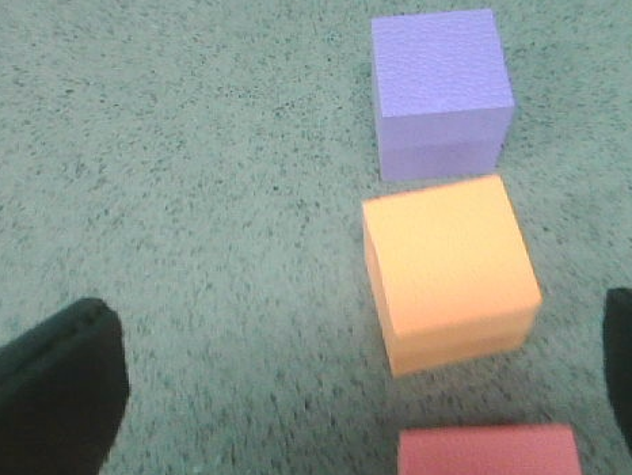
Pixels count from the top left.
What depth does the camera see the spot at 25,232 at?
It's 0.353m away.
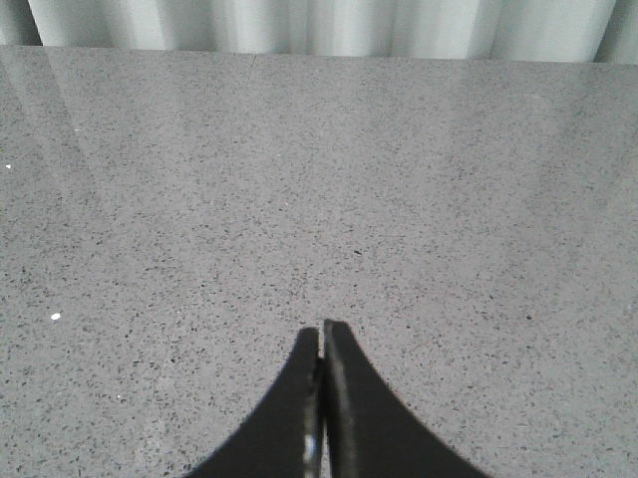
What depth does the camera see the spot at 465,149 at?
It's 0.483m away.
